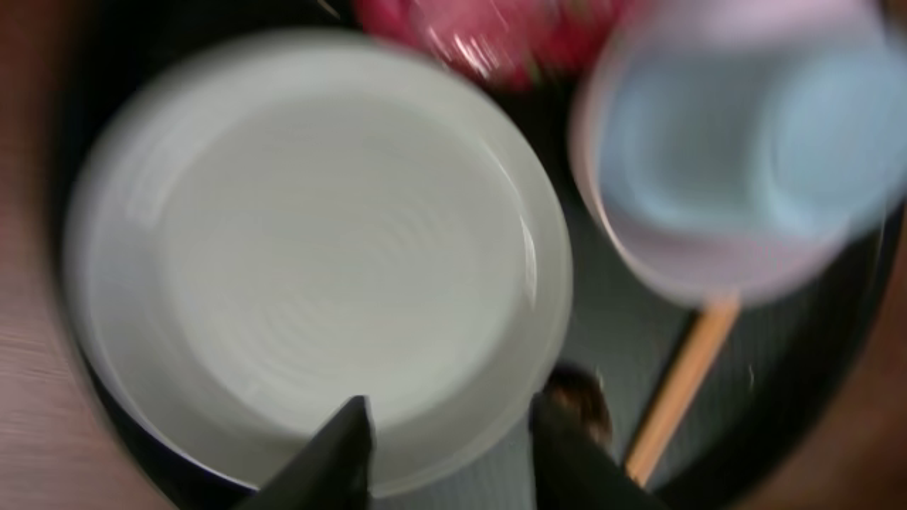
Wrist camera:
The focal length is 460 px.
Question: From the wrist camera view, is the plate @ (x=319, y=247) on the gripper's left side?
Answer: yes

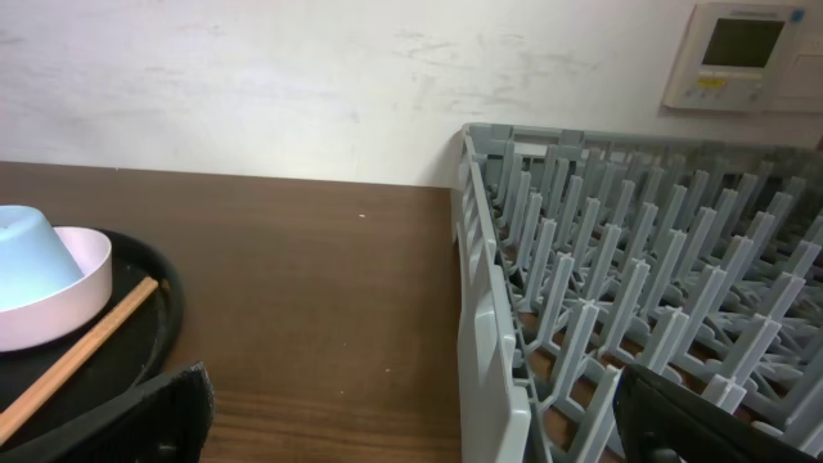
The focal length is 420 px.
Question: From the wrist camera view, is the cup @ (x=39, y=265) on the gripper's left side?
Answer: yes

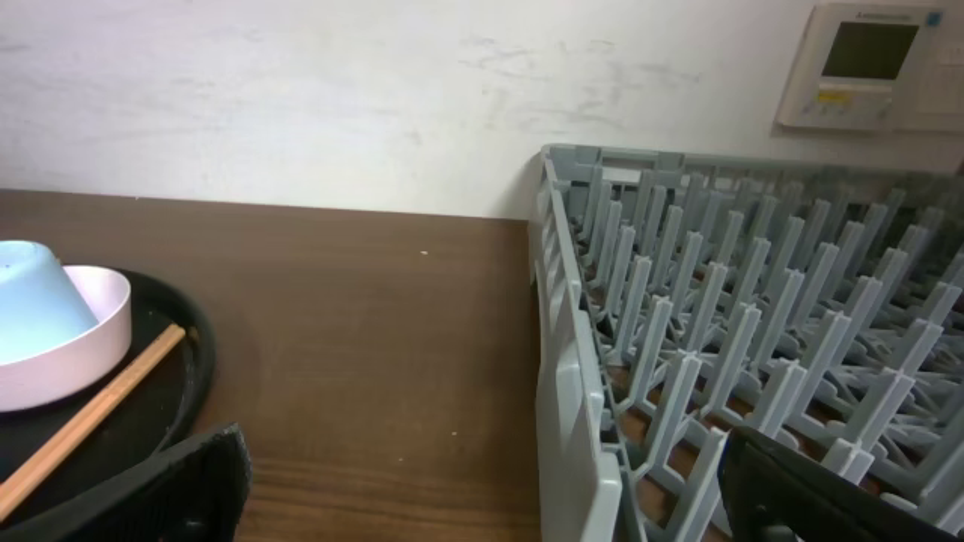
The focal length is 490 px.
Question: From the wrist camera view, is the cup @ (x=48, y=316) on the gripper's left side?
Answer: yes

